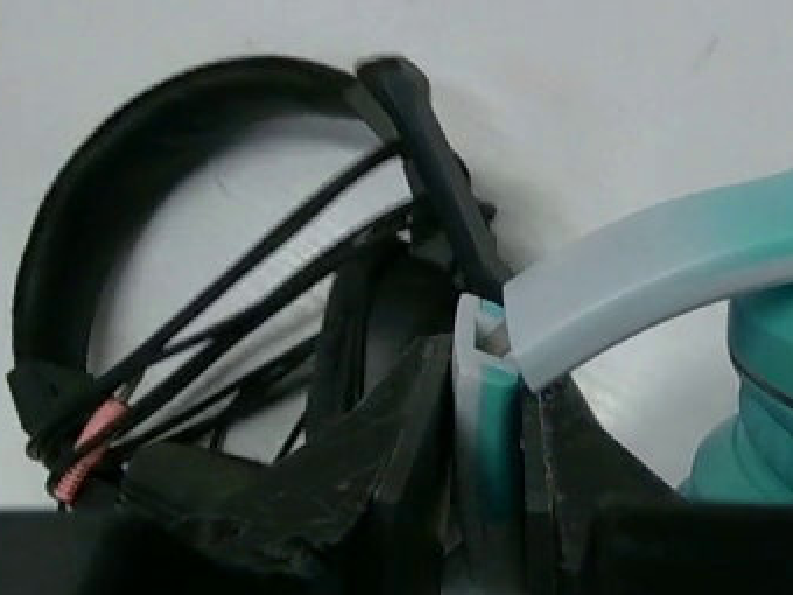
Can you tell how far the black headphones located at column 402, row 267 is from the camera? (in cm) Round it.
approximately 26 centimeters
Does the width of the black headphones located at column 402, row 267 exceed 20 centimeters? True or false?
false
